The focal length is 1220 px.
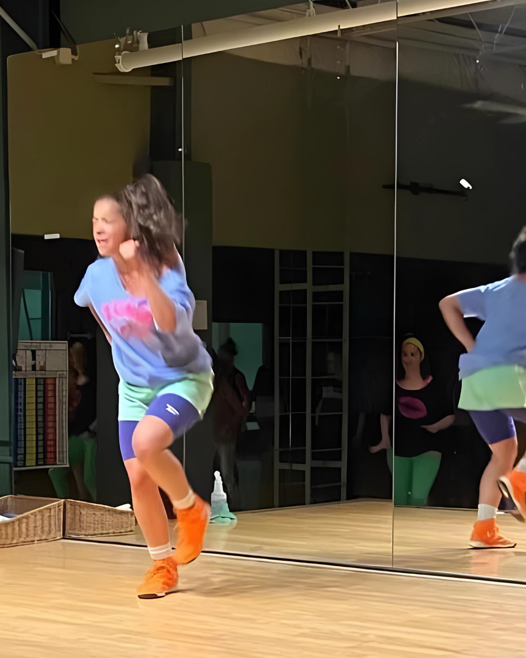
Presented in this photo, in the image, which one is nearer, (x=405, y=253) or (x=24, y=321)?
(x=405, y=253)

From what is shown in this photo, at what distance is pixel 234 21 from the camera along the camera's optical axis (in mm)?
6181

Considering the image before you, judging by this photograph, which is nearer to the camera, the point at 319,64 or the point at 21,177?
the point at 319,64

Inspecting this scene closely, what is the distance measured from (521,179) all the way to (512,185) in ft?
0.15

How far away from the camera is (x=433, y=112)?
5.48m

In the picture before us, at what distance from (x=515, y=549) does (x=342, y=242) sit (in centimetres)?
164

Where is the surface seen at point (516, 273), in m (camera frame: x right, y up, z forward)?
(1.08, 0.24, 5.22)

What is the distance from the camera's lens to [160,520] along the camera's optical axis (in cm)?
544

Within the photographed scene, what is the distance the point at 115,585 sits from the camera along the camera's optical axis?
5.38 m

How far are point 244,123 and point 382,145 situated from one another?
2.45ft

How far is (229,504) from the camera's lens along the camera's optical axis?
20.1 ft

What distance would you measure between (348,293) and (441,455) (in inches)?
36.1

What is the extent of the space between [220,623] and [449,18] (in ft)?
9.24

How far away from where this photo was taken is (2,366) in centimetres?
804

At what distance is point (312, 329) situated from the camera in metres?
5.90

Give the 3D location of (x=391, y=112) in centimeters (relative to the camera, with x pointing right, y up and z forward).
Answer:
(59, 100, 567)

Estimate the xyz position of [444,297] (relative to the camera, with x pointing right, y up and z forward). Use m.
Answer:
(0.81, 0.14, 5.46)

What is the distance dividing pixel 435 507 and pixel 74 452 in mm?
2293

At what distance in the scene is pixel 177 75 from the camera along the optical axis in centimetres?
631

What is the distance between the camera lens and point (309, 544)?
591 centimetres
